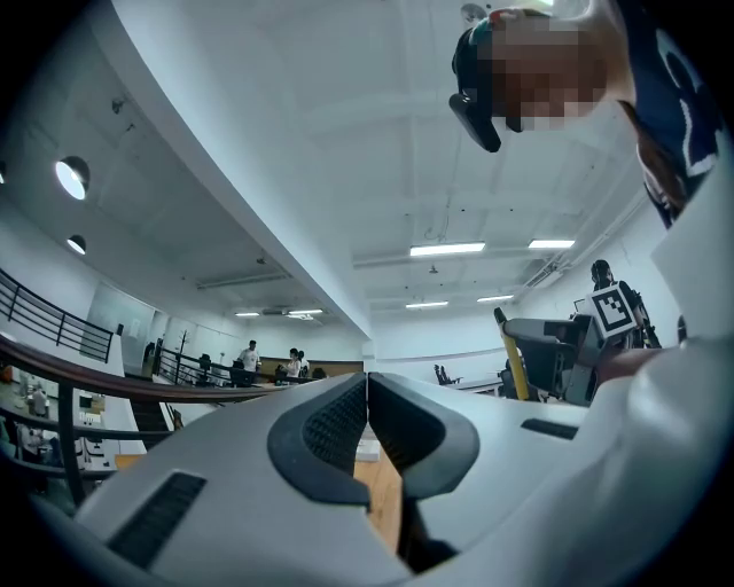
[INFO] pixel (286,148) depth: 4.9 ft
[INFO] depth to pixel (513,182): 7.3 ft
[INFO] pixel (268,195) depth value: 4.2 ft
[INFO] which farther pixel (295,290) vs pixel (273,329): Pixel (273,329)
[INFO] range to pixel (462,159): 6.8 ft
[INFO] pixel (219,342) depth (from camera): 18.5 ft
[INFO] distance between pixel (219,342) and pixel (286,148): 24.6 ft
